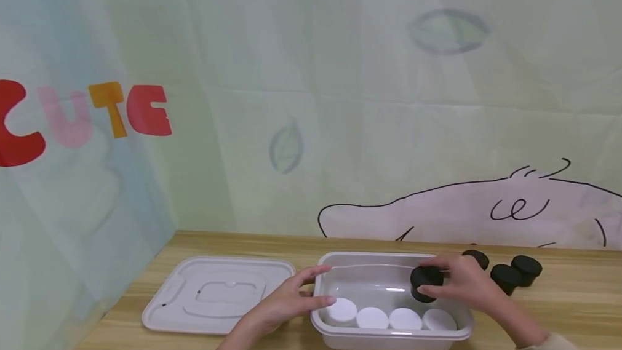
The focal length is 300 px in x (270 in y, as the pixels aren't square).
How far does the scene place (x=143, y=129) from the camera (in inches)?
22.15

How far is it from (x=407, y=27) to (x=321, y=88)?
6.37 inches

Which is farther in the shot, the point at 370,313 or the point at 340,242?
the point at 340,242

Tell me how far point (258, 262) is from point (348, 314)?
22.1cm

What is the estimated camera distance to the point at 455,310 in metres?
0.422

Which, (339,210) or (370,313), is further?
(339,210)

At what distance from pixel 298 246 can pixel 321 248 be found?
4.8 cm

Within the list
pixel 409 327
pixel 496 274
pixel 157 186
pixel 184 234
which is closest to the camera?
pixel 409 327

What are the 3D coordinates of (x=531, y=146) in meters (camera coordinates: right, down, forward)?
(0.397, -0.057, 0.510)

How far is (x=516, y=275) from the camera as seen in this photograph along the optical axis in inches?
19.61

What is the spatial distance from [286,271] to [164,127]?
1.192 feet

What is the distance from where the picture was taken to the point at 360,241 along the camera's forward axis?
2.127ft

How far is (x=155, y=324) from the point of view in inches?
18.50

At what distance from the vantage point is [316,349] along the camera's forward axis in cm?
42.6

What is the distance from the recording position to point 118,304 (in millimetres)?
509

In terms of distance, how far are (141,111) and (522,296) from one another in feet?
2.452

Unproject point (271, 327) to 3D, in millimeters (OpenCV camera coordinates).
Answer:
(-49, 215, 379)

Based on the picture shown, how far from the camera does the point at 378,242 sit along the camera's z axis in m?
0.638

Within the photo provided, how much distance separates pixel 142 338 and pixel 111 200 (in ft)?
0.776

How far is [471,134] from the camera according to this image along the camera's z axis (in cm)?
51.2

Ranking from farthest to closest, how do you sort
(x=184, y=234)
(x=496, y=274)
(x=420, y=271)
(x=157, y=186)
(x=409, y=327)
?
(x=184, y=234), (x=157, y=186), (x=496, y=274), (x=420, y=271), (x=409, y=327)

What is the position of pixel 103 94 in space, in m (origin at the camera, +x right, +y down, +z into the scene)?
(-0.305, -0.130, 0.480)
